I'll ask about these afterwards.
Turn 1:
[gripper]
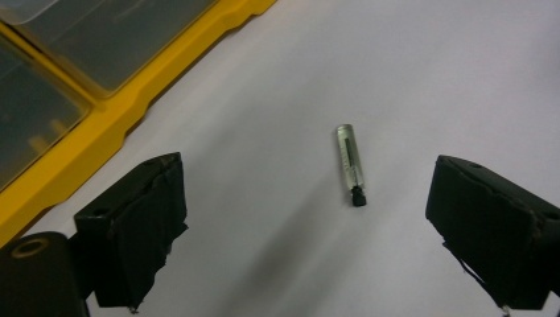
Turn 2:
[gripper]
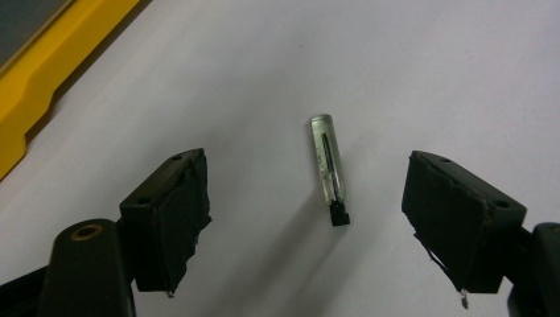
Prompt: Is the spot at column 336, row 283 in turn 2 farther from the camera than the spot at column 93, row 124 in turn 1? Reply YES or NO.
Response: NO

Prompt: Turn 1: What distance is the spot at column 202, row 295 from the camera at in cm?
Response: about 16.1 cm

